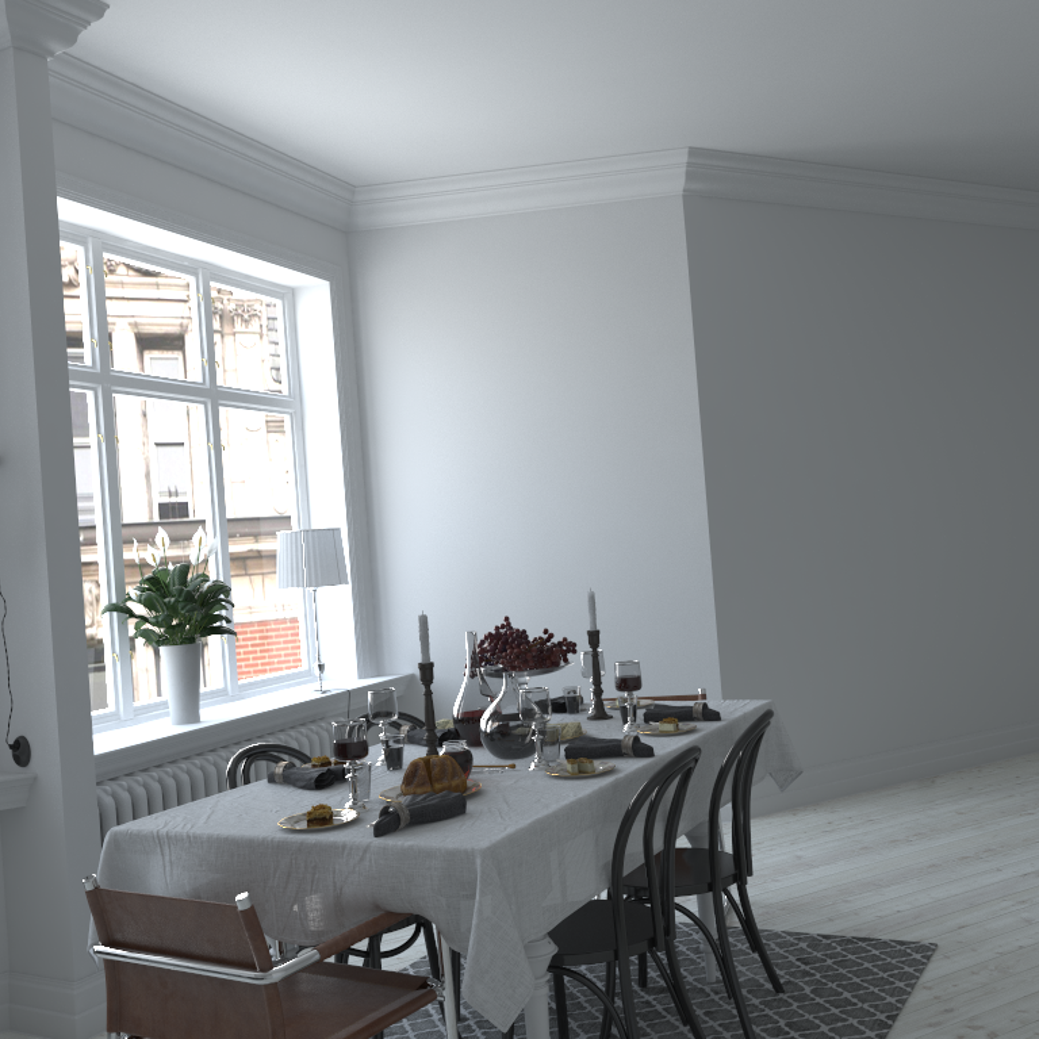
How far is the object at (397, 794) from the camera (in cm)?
295.9
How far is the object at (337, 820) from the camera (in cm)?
274.4
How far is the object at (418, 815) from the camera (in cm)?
267.4
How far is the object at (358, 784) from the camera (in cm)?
295.7
